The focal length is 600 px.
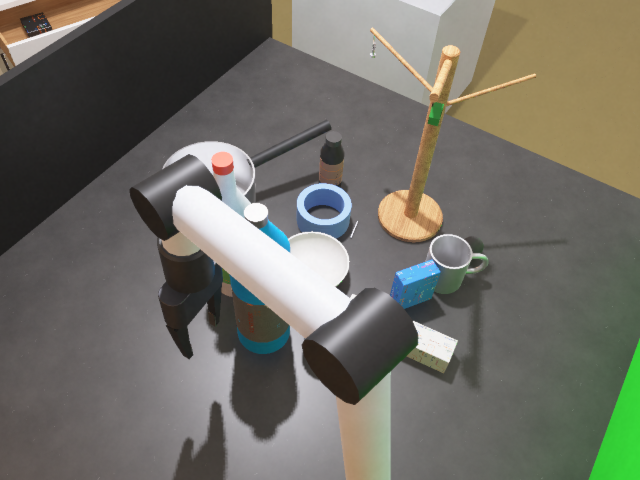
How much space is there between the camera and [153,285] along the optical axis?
106.2cm

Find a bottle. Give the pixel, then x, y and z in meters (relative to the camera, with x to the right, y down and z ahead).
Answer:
[332,160], at (0.024, -0.150, 1.142)

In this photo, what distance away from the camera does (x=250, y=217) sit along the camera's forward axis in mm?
764

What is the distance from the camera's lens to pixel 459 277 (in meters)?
1.04

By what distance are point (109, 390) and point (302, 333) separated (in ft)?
1.92

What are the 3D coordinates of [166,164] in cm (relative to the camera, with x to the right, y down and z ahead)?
(-28.2, -13.9, 111.0)

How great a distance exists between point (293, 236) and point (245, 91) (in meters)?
0.46

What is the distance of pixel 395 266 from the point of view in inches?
43.62

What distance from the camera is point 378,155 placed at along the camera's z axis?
4.198ft

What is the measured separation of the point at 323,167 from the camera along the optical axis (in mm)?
1166

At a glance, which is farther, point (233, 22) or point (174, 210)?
point (233, 22)

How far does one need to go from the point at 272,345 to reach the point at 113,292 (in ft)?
0.99

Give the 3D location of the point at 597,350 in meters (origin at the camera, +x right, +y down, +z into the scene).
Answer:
(0.469, 0.187, 1.020)

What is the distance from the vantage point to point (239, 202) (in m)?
0.90

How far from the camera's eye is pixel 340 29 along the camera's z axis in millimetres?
2086

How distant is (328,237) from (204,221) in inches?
22.26

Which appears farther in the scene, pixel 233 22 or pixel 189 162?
pixel 233 22
